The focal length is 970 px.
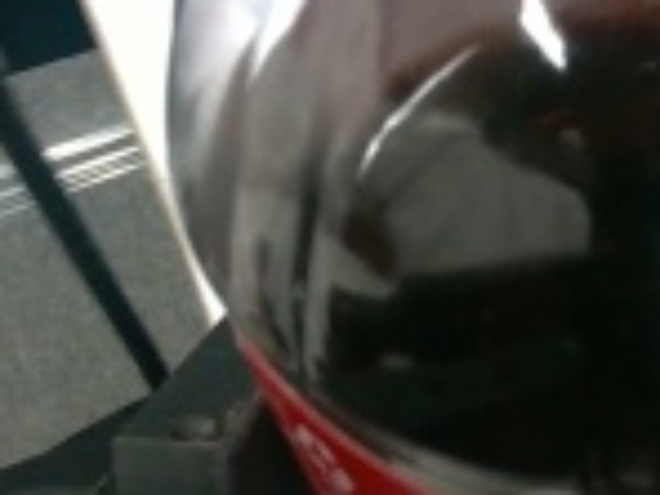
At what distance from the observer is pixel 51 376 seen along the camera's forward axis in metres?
1.12

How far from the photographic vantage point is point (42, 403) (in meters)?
1.10

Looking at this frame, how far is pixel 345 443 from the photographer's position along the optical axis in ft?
0.20

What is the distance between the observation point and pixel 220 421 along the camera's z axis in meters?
0.08
